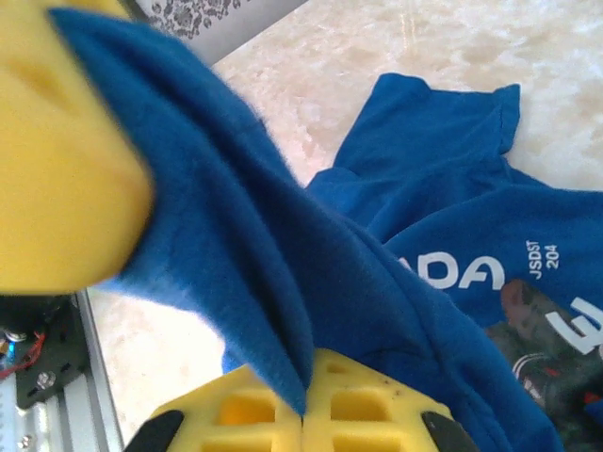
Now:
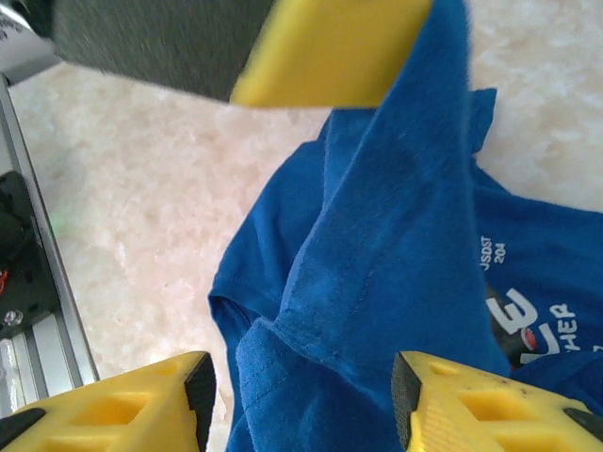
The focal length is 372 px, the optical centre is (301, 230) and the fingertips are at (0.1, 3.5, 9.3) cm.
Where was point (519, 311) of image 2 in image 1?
[592, 324]
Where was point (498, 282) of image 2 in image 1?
[556, 291]
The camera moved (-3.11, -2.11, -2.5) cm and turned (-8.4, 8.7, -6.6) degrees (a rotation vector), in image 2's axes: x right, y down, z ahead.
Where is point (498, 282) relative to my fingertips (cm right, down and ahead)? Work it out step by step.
Same point in image 1: (556, 291)
Lens distortion: small
Corrected for the turn = (556, 291) rotated by (8.4, -8.7, 6.6) degrees = (472, 256)
Shift in x = 472 - 498 = -26 px
Pixels from centre = 472 - 301 = 171 px
Depth = (focal length * move right - pixels from centre * move ahead) / shift = (372 * (-3.11) - 171 * (-2.5)) / (-26) = (-1156.92 - (-427.5)) / (-26) = -729.42 / (-26) = 28.1 cm
Right of the camera: about 15.0 cm
Down from the camera: about 4.0 cm
From the fingertips = (right, down, depth) - fingertips = (15.0, 4.0, 28.1) - (0.1, 3.5, 9.3) = (14.9, 0.5, 18.8) cm
Between the fingers? no
